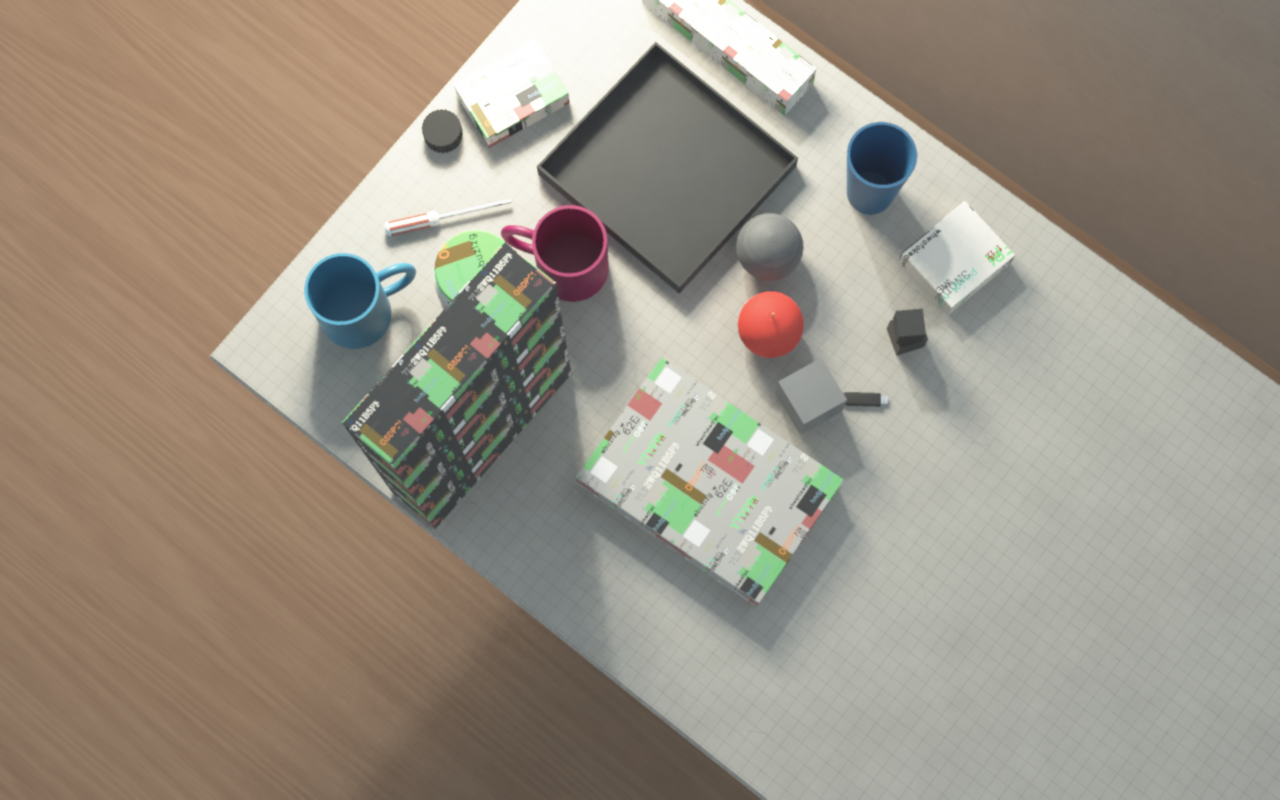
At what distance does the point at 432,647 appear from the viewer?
7.936 feet

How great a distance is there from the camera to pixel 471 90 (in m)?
1.910

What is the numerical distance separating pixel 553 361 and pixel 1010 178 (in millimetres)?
1026

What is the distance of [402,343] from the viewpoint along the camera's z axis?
187.6 centimetres

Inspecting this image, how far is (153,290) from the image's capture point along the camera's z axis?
2536mm

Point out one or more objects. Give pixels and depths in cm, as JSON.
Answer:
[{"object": "block", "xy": [810, 396], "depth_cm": 181.0}, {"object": "cube", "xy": [909, 326], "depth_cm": 181.8}]

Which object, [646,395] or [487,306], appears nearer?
[487,306]

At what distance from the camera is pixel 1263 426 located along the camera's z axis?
184.9 cm

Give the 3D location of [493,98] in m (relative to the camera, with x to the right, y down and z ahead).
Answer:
(-0.149, -0.306, 1.908)

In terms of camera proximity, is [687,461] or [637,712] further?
[637,712]

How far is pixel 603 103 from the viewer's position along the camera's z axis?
6.301 ft

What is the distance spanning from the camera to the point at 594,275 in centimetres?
182.8

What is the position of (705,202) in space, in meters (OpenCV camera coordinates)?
(0.066, -0.200, 1.905)

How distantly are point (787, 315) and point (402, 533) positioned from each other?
821mm

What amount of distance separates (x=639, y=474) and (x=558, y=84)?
41.4 cm

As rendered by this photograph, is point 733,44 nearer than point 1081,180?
Yes

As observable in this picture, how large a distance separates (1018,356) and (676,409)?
34.7 centimetres

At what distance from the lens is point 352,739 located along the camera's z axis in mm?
2392
